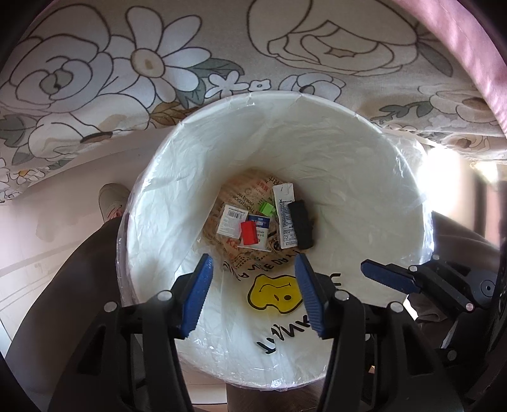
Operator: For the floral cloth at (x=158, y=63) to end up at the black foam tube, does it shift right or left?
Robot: right
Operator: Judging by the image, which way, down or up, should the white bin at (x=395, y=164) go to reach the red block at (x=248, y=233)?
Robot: down
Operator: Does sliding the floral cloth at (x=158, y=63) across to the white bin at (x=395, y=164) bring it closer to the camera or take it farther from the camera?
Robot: farther
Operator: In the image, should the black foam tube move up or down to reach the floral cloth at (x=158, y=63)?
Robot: up
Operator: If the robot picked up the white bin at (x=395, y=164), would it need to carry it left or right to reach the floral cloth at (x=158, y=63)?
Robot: left
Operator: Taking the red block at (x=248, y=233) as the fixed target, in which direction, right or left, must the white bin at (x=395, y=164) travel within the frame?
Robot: left
